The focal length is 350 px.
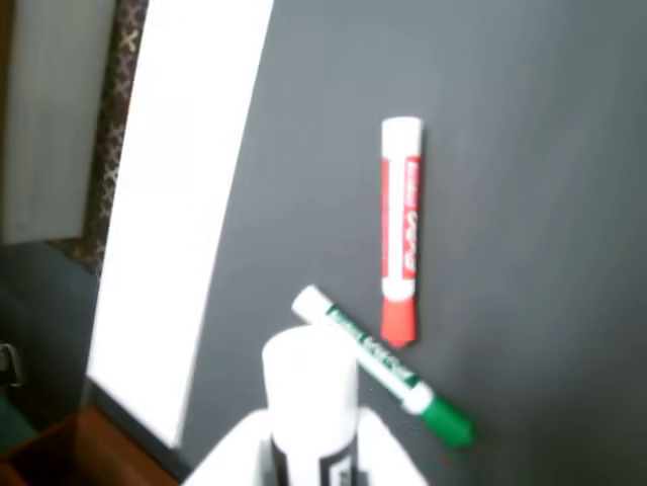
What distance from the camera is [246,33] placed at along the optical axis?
0.767ft

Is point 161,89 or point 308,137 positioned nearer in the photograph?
point 308,137

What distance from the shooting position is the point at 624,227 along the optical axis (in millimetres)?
162

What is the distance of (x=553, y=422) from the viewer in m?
0.189

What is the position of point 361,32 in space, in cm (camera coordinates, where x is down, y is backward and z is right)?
(-12.2, -20.0, 2.3)

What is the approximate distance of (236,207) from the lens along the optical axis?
26.3cm

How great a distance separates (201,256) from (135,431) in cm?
199.2

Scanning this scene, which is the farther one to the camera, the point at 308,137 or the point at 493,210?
the point at 308,137

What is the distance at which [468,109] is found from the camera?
183 mm

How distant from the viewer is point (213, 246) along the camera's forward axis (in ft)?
0.919

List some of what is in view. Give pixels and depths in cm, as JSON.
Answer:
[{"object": "grey mat", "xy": [527, 153], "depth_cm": 17.5}, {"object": "black marker", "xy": [308, 404], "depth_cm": 7.6}]

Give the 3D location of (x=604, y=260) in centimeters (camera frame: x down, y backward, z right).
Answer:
(0.6, -16.8, 13.5)

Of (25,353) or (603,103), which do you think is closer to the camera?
(603,103)

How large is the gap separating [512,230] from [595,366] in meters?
0.080

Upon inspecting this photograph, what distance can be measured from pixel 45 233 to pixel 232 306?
18.03 inches

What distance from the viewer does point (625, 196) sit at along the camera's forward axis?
16.0 centimetres

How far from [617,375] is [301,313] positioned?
0.561 feet

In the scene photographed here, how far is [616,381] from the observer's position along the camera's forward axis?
0.568ft
